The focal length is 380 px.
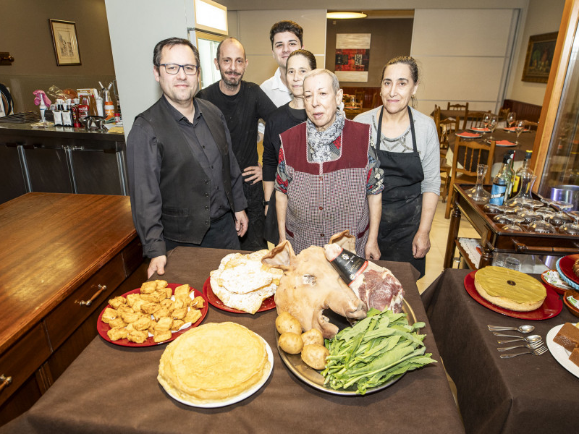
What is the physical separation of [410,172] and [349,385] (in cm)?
140

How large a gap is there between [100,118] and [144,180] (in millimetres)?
2818

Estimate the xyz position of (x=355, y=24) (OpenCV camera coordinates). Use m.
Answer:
(1.87, -5.45, 10.66)

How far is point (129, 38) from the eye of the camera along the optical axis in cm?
275

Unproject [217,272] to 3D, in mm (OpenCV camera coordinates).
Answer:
(-274, 210, 1432)

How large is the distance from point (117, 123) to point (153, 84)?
62.6 inches

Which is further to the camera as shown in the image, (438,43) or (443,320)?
(438,43)

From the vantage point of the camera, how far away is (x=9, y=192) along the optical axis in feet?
14.5

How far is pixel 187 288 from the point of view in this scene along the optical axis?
4.48 feet

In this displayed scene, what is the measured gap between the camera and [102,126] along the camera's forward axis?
4019 millimetres

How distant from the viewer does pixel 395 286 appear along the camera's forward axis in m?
1.15

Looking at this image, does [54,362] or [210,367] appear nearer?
[210,367]

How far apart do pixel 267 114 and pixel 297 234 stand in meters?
1.19

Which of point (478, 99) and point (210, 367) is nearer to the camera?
point (210, 367)

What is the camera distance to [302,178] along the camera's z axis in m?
1.78

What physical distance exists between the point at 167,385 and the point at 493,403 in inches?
39.3

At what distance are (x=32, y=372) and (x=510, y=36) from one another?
8706mm

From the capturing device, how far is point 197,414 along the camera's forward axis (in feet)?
3.10

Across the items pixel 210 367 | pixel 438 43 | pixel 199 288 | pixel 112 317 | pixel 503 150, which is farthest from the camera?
pixel 438 43

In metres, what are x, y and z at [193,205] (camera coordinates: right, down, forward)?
(-0.50, -0.06, 1.97)

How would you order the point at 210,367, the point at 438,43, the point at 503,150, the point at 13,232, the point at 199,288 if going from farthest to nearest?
the point at 438,43 > the point at 503,150 > the point at 13,232 > the point at 199,288 > the point at 210,367

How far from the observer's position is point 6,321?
1246 millimetres

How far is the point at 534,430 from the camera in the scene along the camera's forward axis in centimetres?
112
